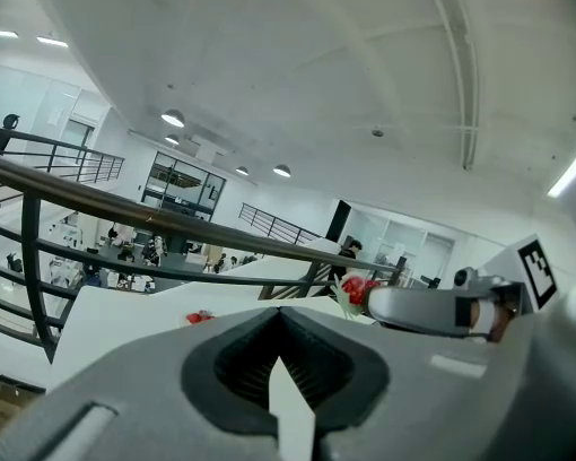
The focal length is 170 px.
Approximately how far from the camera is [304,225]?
596.4 centimetres

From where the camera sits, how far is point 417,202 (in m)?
3.411

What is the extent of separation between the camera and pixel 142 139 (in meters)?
4.820

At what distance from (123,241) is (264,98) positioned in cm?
709.6

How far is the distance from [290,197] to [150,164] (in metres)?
5.688

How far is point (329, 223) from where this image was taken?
18.419 feet

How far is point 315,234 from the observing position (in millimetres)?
5685

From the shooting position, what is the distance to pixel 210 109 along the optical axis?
4108 mm

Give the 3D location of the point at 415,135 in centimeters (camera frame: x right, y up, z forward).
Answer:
(262.1, 192.8, 278.2)

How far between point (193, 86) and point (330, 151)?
13.674 ft

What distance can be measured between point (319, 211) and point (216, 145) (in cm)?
469.2

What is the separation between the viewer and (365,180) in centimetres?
425.9

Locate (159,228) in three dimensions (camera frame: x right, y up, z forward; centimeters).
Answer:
(-43.9, 0.4, 50.1)

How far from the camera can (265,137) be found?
5.150 m

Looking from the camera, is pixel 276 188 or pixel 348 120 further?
pixel 276 188

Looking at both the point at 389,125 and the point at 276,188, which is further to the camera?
the point at 276,188

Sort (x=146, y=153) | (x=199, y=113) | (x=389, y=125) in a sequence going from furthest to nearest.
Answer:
1. (x=146, y=153)
2. (x=199, y=113)
3. (x=389, y=125)

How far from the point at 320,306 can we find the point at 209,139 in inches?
272.53

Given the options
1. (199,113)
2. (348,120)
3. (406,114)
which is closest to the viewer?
(406,114)

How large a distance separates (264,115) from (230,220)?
437.7cm

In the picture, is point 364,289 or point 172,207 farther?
point 172,207

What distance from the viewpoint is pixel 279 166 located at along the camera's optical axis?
4783 mm

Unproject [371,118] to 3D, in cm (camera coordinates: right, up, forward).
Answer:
(171.7, 227.9, 293.3)
